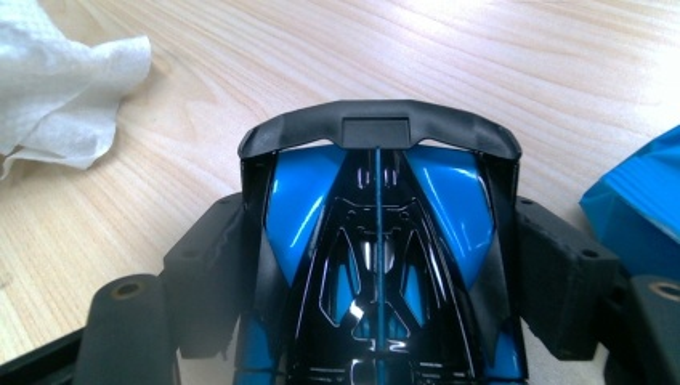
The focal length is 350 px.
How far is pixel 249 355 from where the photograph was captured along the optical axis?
74mm

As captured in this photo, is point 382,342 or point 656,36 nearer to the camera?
point 382,342

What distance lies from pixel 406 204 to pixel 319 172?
0.066 ft

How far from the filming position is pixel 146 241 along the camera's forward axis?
133mm

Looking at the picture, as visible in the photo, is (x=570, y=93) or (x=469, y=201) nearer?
(x=469, y=201)

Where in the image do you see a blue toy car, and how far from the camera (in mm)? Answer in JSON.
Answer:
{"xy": [377, 241], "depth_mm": 75}

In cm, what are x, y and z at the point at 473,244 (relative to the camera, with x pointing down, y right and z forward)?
(1.1, 2.8, 7.3)

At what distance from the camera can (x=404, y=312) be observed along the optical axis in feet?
0.24

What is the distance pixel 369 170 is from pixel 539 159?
0.09 metres

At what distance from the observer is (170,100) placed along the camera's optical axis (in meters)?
0.17

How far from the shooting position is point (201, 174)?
0.15 meters

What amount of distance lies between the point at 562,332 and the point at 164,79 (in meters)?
0.20

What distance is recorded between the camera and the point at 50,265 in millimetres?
133

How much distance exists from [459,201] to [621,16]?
0.546 feet

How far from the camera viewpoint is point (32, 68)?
14.5 cm

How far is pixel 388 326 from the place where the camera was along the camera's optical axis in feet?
0.24

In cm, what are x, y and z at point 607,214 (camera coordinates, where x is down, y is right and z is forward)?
(0.7, 7.8, 10.1)

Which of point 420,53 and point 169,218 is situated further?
point 420,53
